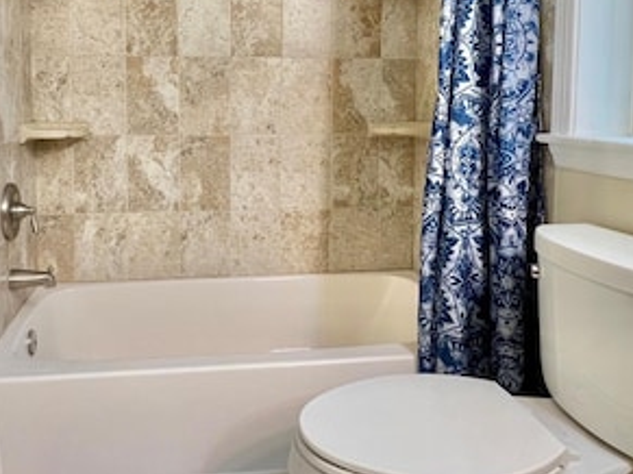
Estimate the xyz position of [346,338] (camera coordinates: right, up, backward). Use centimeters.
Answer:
(10, -36, -244)

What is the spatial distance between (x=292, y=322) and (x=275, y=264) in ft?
0.74

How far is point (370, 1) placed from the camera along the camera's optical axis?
228 cm

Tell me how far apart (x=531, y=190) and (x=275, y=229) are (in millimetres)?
1016

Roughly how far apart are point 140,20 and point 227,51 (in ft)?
1.11

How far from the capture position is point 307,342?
2421 millimetres

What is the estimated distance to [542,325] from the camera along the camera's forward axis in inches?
55.2

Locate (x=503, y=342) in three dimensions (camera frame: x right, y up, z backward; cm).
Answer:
(45, -24, -164)

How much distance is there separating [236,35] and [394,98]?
665 mm

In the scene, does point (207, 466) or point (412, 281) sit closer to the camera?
point (207, 466)

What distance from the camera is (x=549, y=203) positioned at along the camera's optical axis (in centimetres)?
165

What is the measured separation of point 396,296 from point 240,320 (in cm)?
58

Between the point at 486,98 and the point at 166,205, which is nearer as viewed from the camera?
the point at 486,98

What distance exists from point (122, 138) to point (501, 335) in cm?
140

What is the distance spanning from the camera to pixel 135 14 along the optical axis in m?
2.06

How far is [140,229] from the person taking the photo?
2244 millimetres

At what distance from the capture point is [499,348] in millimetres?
1646

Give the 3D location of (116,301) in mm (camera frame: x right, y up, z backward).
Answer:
(-731, -225, -2196)

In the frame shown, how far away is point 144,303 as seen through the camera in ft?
7.32

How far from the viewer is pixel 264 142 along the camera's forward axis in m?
2.29

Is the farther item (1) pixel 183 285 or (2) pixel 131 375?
(1) pixel 183 285
